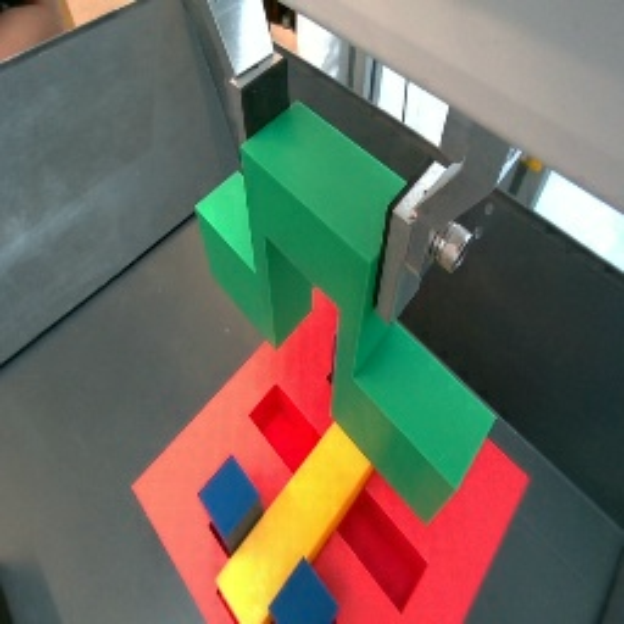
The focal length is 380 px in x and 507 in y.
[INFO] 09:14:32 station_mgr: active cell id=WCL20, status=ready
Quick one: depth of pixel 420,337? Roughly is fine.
I'd estimate 432 millimeters.
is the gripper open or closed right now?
Closed on a part
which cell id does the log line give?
The log gives the cell id as WCL20.
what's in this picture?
A metal gripper holds a green stepped block above a red slotted board that has a yellow bar and blue pieces on it, on a dark grey surface.
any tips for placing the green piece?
Keep it level and lower it slowly so its legs don't knock the yellow bar or the blue pieces.
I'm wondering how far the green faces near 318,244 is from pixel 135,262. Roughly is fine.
My estimate is 417 millimeters.
